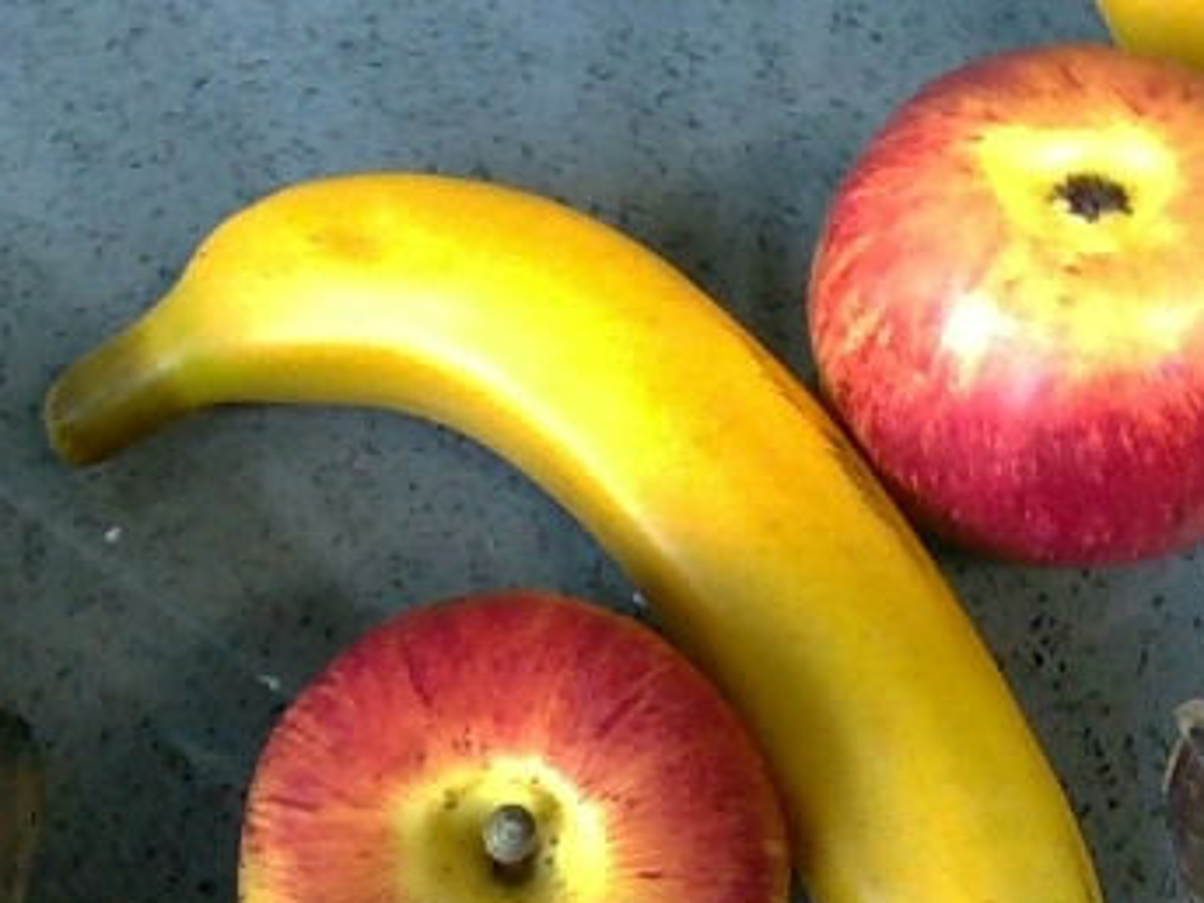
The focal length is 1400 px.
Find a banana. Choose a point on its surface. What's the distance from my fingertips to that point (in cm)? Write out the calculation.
Where the fingertips would meet: at (584, 762), depth ≈ 10.2 cm
Banana: at (484, 309), depth ≈ 21.2 cm
Ahead = object depth − fingertip depth = 21.2 − 10.2 = 11.0 cm
Right of the fingertips ≈ -0.5 cm
Down from the fingertips ≈ -4.5 cm
Straight-line distance = √(ahead² + right² + down²) = √(11.0² + (-0.5)² + (-4.5)²) = 11.9 cm
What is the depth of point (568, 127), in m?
0.268
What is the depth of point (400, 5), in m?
0.286
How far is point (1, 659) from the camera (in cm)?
25.0
